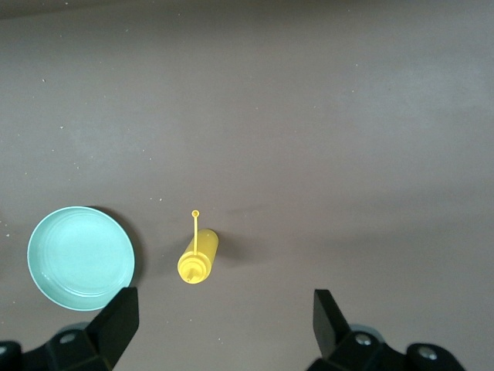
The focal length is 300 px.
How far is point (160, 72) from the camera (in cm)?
53.1
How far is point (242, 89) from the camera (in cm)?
53.2
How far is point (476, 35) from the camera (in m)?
0.516
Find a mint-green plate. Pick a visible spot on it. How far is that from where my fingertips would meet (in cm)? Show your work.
Where the fingertips would meet: pixel (229, 295), depth ≈ 16.4 cm
Mint-green plate: pixel (81, 263), depth ≈ 56.5 cm
Ahead = object depth - fingertip depth = 56.5 - 16.4 = 40.1 cm
Right of the fingertips ≈ -30.9 cm
Down from the fingertips ≈ 8.6 cm
Straight-line distance = √(ahead² + right² + down²) = √(40.1² + (-30.9)² + 8.6²) = 51.3 cm
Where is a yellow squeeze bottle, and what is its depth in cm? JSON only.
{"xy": [194, 266], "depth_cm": 41.2}
